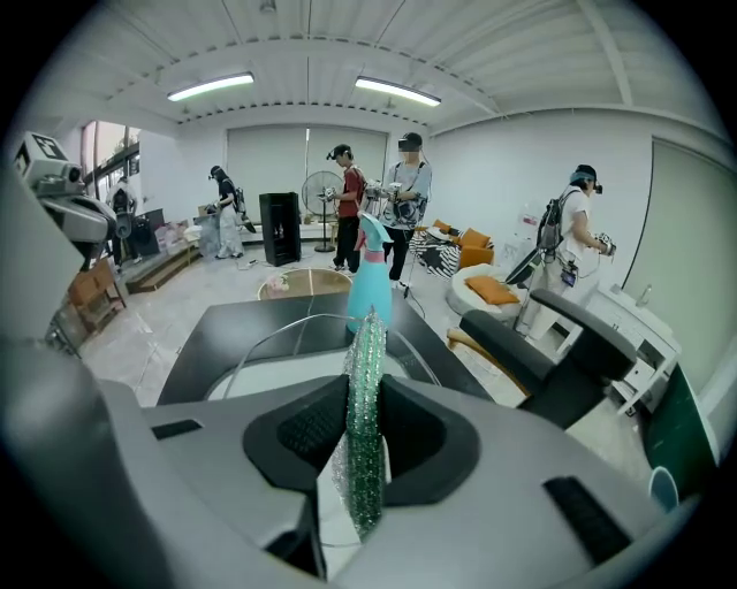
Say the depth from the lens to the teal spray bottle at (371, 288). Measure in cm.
27

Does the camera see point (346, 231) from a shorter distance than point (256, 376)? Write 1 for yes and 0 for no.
0

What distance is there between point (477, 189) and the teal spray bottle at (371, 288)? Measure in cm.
333

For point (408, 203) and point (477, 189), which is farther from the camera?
point (477, 189)

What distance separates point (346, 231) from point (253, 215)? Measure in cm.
275

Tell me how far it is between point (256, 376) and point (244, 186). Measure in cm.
430

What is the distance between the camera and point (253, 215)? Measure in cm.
324

